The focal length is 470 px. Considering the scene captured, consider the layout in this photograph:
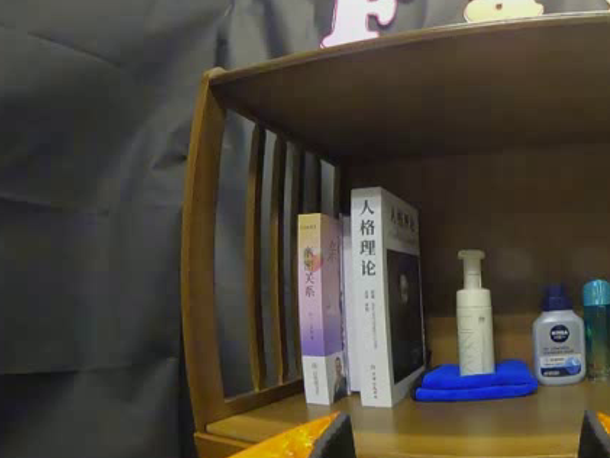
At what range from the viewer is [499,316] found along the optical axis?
0.607 meters

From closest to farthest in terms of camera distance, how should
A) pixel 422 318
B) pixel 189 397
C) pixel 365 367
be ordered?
1. pixel 365 367
2. pixel 422 318
3. pixel 189 397

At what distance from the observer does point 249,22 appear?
4.814 ft

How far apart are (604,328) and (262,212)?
1.450 feet

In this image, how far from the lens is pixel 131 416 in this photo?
85.7 cm

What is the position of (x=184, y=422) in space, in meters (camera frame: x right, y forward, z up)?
(-0.290, 0.920, -0.452)

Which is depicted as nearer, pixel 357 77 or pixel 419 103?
pixel 357 77

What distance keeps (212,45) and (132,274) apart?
0.843m

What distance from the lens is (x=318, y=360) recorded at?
19.47 inches

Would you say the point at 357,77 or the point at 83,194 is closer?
the point at 357,77

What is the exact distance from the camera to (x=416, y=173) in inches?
27.66

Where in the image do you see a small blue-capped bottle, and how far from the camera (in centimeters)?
(560, 339), 47.1 centimeters

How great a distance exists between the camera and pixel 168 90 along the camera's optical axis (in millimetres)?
1190

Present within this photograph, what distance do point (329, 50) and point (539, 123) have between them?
0.296 metres

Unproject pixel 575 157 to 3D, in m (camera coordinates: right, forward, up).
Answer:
(0.378, 0.588, 0.122)

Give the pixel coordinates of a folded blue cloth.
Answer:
(474, 381)

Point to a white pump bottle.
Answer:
(474, 313)

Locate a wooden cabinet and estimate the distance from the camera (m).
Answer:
(512,445), 0.310 m

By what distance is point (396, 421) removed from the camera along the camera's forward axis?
1.367ft

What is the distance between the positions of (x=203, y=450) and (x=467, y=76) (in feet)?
1.576

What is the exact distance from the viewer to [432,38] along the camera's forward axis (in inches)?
14.31
